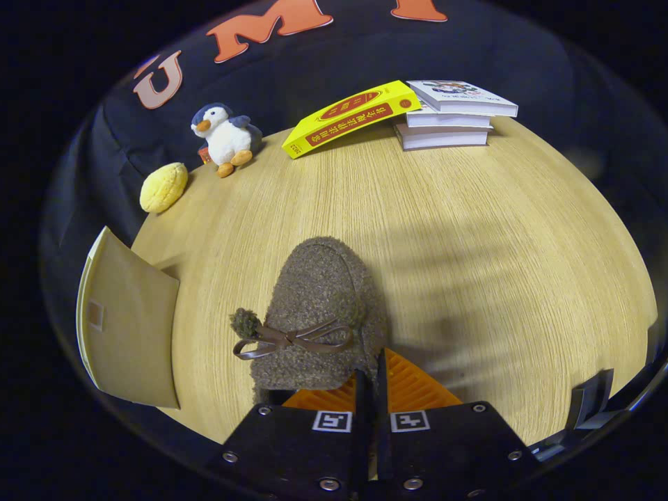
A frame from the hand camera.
farther of pixel (312, 152) and pixel (323, 178) = pixel (312, 152)
pixel (458, 415) z-depth = 0.053 meters
sensor-to-pixel (551, 250) distance = 0.165 meters
pixel (447, 334) z distance from camera = 0.163 meters
further back: pixel (361, 122) or pixel (334, 331) = pixel (361, 122)
direct distance pixel (334, 331)–pixel (551, 250) = 0.247 meters
